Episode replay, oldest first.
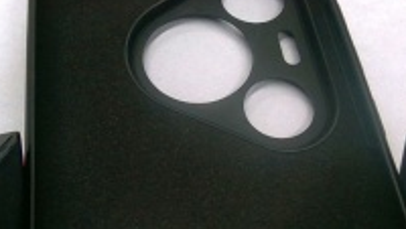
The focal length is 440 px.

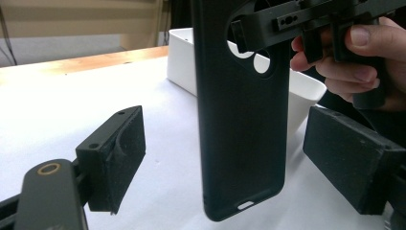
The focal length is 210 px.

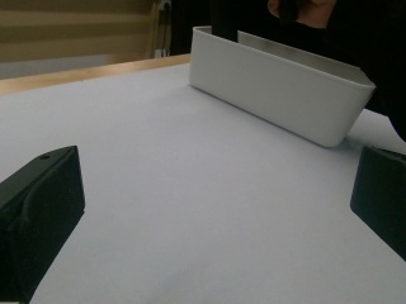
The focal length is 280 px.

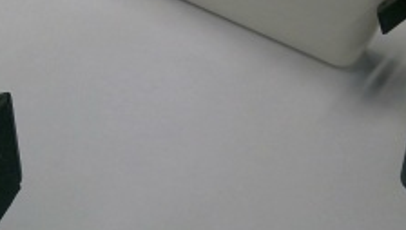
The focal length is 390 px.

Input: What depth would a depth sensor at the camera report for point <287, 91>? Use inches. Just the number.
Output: 13.3
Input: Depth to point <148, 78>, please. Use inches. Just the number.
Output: 12.2
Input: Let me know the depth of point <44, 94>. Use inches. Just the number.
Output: 10.6
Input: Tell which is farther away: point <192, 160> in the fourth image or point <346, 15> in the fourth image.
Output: point <346, 15> in the fourth image
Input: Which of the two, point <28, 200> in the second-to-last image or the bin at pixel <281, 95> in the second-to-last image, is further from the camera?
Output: bin at pixel <281, 95> in the second-to-last image
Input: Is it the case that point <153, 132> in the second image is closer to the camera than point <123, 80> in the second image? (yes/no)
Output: yes
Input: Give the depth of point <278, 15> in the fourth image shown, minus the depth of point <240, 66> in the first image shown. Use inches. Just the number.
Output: 10.5
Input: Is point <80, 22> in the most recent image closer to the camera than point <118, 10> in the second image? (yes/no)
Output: yes
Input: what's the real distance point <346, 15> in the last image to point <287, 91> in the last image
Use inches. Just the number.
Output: 3.5
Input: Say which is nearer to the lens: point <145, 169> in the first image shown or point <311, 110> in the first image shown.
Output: point <145, 169> in the first image shown
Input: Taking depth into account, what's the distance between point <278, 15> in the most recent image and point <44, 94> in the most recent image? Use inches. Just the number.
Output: 9.2
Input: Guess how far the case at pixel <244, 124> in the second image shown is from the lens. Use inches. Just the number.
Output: 5.8
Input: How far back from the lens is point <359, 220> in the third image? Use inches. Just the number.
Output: 10.8
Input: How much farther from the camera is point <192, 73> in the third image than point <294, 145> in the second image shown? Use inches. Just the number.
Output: 5.0
